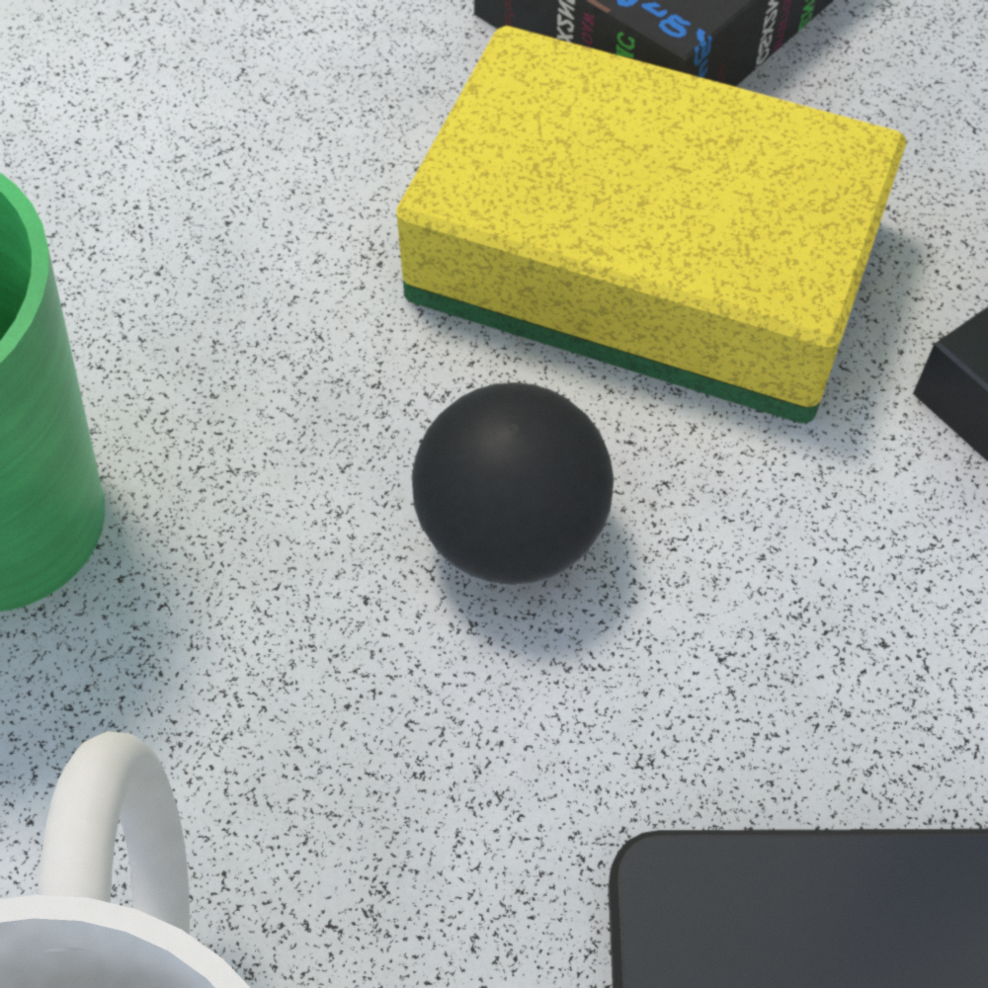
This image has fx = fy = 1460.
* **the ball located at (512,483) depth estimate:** 28.8 cm
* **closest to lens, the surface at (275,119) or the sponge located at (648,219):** The sponge located at (648,219)
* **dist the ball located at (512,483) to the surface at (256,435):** 8.1 cm
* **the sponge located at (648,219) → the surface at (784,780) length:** 12.8 cm
